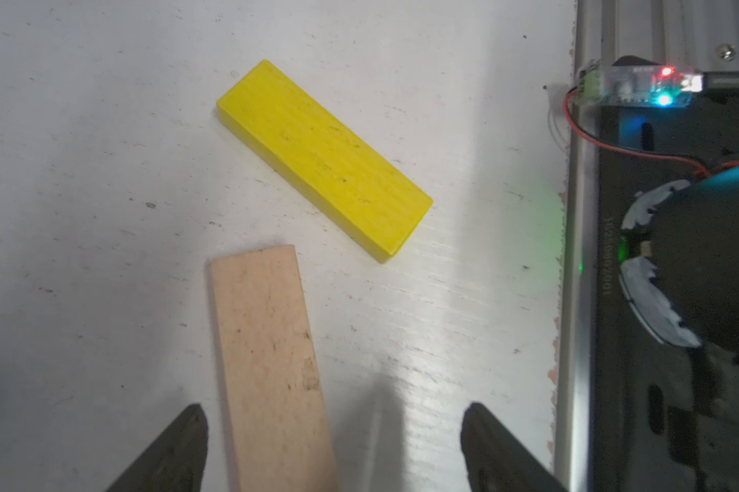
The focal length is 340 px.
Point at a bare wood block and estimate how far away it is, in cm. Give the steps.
Position in the image: (281, 440)
Edge pixels: (226, 386), (317, 372)
Span in pixels = sqrt((317 - 226)^2 + (386 - 372)^2) = 92 px
Physical span ≈ 2.8 cm
Depth = focal length * physical span / span in pixels = 340 * 2.8 / 92 = 10.3 cm
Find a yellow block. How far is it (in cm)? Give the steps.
Position in the image: (305, 143)
Edge pixels: (236, 84), (409, 234)
Span in pixels = sqrt((409 - 236)^2 + (234 - 84)^2) = 229 px
Physical span ≈ 8.7 cm
Depth = focal length * physical span / span in pixels = 340 * 8.7 / 229 = 12.9 cm
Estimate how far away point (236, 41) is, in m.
0.154
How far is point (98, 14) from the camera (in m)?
0.151
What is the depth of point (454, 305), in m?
0.131
